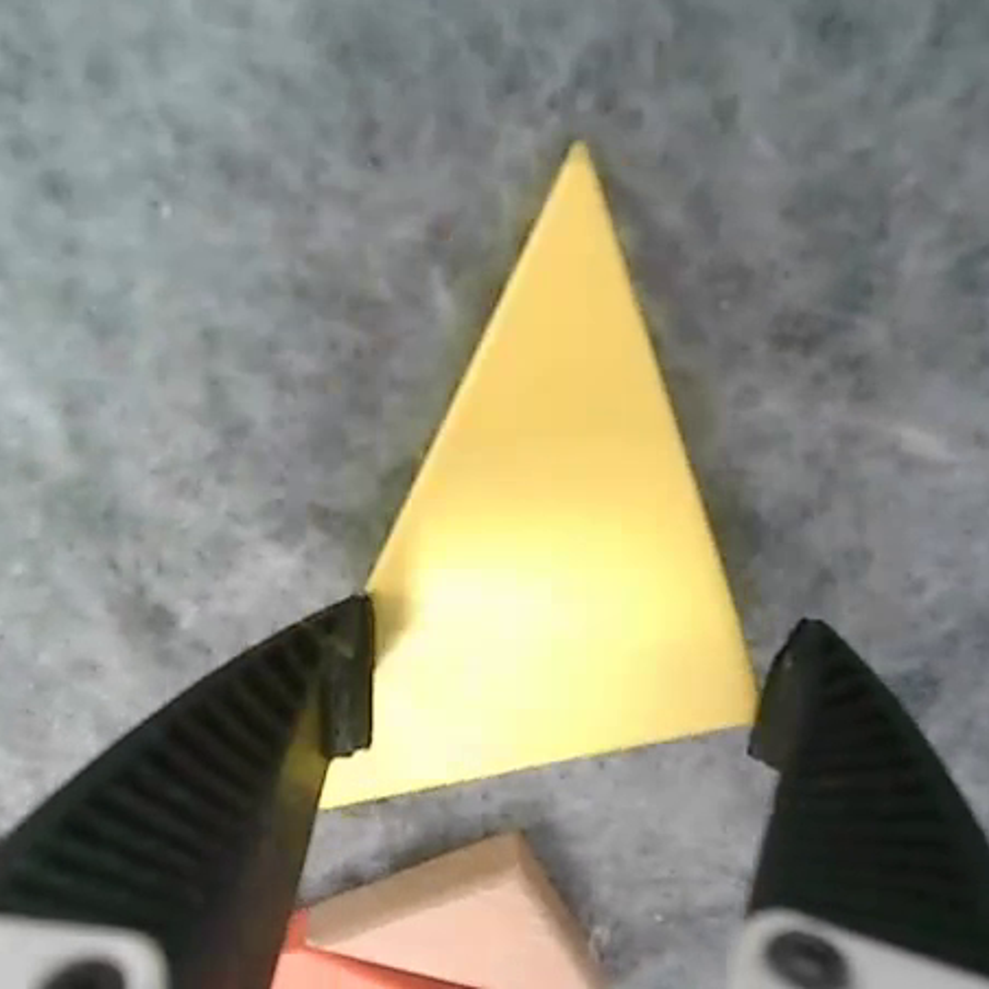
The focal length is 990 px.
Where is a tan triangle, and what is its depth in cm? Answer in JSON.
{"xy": [478, 917], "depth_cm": 13.9}
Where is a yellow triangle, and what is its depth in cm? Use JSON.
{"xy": [550, 585], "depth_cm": 11.7}
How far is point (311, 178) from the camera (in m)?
0.10
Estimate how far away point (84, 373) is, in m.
0.12
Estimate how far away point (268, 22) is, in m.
0.10
